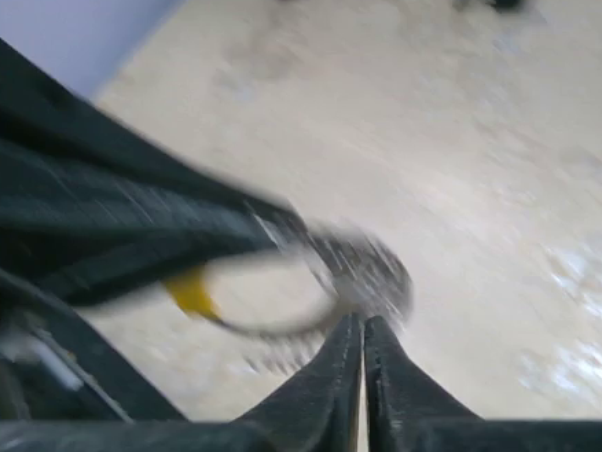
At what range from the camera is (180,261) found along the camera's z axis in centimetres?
17.9

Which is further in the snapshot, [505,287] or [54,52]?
[54,52]

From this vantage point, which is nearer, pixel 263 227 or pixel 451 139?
pixel 263 227

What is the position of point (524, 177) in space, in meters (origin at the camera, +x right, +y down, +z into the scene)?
(0.179, -0.039, 0.420)

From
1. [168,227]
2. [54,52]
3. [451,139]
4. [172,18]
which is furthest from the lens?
[172,18]

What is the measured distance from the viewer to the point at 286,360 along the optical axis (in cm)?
42.2

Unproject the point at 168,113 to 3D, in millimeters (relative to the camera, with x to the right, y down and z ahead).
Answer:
(-132, -113, 575)

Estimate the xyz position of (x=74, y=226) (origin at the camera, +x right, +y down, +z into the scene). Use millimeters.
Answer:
(-57, 0, 145)

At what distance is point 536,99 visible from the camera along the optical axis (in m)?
0.446

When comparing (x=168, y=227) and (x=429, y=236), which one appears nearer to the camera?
(x=168, y=227)

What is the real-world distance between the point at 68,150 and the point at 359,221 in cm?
32.0

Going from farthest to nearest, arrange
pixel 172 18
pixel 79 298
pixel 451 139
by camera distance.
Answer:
pixel 172 18
pixel 451 139
pixel 79 298

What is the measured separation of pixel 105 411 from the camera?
1.500 feet

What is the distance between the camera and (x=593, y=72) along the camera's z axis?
439 millimetres

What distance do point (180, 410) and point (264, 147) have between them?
243 millimetres

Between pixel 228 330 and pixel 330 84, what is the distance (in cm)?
24.9

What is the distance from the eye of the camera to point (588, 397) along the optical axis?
0.338m

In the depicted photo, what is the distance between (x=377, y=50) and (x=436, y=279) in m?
0.239

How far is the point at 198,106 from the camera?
0.565m

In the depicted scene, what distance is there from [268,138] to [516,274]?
25.8 centimetres

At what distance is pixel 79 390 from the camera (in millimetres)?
471

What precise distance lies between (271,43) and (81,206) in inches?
18.17

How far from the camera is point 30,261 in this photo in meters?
0.164
